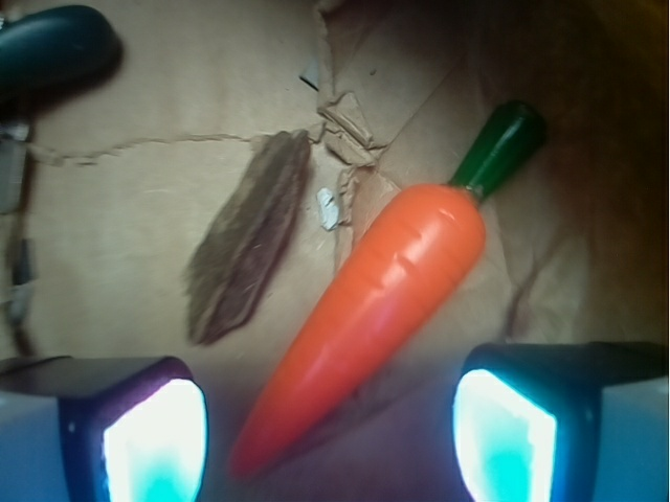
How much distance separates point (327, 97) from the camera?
11.7 cm

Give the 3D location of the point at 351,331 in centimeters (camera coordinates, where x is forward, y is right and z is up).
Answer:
(9.3, 0.9, -2.0)

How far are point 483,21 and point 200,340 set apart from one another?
0.491 feet

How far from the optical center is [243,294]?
107 millimetres

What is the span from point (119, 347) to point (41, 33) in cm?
10.4

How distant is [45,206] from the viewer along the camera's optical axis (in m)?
0.108

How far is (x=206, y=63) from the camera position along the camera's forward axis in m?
0.116

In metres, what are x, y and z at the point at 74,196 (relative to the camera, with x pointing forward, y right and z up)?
(0.109, -0.080, 0.020)

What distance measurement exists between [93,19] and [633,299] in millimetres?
209

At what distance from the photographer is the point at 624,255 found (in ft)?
0.373

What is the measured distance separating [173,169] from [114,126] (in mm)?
25

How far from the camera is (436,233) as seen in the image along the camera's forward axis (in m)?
0.091

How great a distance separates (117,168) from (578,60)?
0.167m

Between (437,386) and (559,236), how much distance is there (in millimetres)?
66

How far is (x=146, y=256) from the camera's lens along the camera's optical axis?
111 millimetres

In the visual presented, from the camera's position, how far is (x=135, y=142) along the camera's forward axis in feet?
0.368

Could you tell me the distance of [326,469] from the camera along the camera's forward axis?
110 millimetres

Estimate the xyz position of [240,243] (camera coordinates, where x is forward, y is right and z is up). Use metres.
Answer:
(0.103, -0.023, 0.004)
